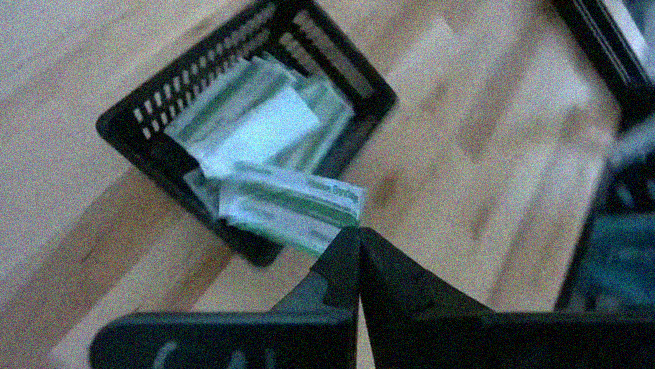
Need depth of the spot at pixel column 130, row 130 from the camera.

177 mm.

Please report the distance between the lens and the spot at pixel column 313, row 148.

235 mm.

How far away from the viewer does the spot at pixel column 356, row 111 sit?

254 mm.

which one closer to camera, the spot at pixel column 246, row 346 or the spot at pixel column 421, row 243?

The spot at pixel column 246, row 346.

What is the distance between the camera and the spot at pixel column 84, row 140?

194 mm.

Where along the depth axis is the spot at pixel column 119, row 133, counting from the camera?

167 mm.

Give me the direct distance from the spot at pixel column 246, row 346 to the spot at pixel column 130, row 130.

180 mm.

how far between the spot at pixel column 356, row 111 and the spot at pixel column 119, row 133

157 mm.

